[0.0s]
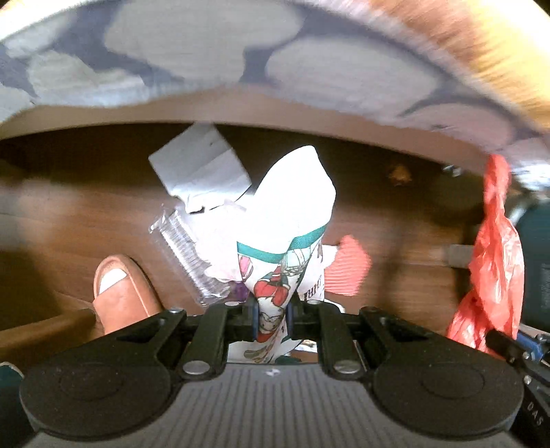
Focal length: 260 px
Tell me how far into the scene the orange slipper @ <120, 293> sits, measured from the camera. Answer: 344 mm
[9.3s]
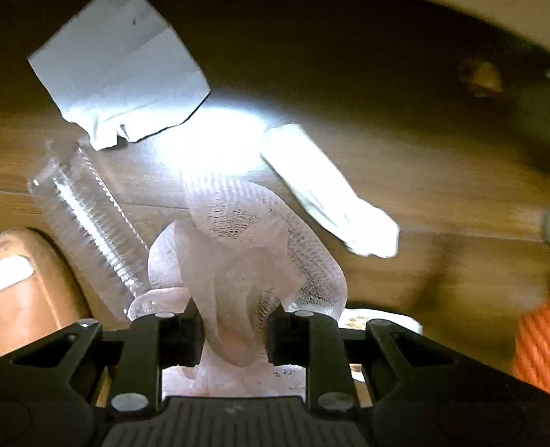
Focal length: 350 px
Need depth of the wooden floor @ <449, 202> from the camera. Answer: 319 mm
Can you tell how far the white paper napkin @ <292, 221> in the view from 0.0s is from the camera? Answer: 111 mm
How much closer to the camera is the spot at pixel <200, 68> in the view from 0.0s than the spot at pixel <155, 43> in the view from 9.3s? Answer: 128 mm
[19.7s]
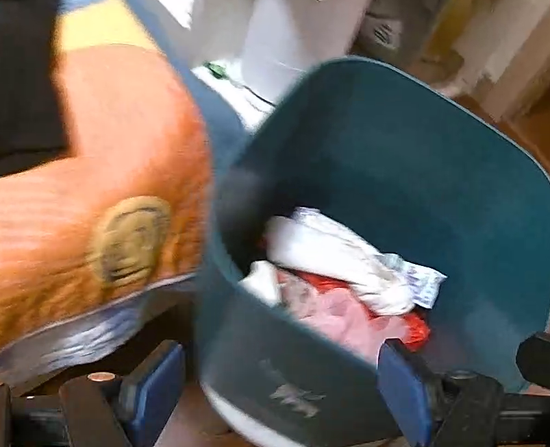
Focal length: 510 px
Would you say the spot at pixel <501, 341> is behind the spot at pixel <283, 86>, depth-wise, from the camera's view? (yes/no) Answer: no
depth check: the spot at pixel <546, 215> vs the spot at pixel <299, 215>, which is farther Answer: the spot at pixel <299, 215>
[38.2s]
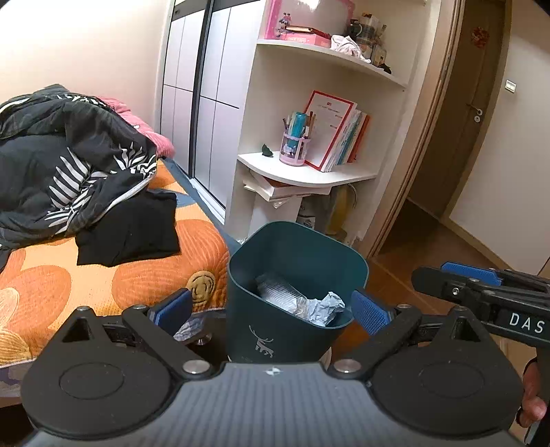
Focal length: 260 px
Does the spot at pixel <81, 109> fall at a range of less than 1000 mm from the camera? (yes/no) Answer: yes
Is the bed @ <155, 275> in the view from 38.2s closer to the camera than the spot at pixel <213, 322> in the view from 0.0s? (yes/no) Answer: no
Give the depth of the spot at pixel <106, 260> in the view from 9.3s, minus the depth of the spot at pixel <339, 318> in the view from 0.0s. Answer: 212 mm
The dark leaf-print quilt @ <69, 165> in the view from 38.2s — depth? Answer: 448 mm
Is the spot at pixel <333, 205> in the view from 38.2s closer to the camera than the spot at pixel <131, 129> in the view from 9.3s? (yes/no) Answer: no
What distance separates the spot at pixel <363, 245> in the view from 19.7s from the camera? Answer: 453 mm
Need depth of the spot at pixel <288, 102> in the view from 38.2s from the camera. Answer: 866 mm
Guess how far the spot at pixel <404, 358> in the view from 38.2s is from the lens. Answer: 58 mm
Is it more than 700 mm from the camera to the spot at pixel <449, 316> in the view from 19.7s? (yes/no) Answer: no
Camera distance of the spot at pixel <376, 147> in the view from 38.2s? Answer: 1000 mm
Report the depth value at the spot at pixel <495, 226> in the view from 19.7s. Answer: 416 mm
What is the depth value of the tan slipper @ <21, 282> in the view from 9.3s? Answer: 251 mm
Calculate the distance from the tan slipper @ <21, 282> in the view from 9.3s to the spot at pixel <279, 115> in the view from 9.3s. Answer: 271 mm
